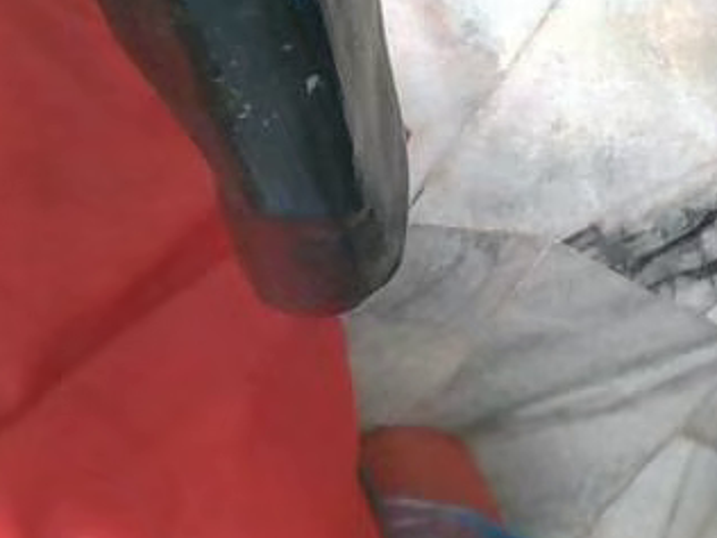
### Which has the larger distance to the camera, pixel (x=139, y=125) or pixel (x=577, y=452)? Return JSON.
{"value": "pixel (x=577, y=452)"}

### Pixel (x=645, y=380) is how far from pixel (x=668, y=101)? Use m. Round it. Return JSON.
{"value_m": 0.32}

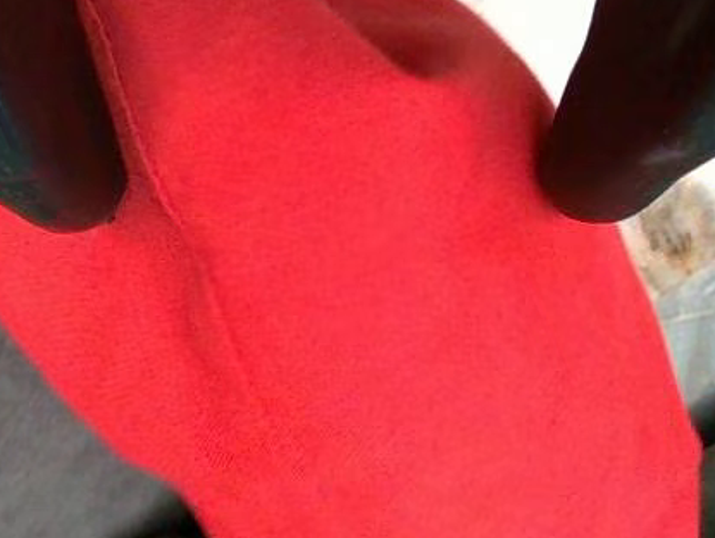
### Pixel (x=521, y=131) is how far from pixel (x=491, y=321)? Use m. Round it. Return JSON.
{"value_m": 0.03}

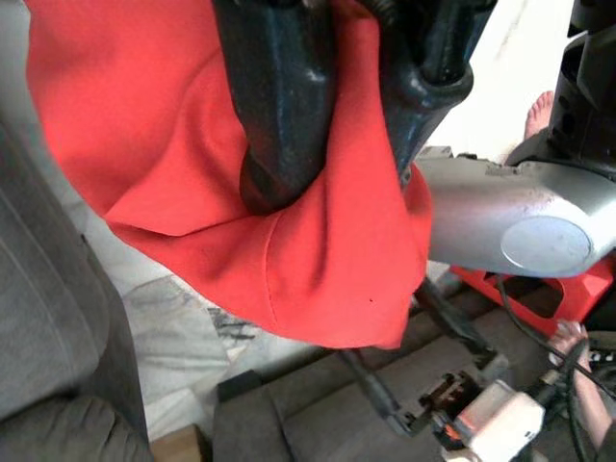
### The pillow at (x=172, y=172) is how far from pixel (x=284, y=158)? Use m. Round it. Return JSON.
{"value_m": 0.04}

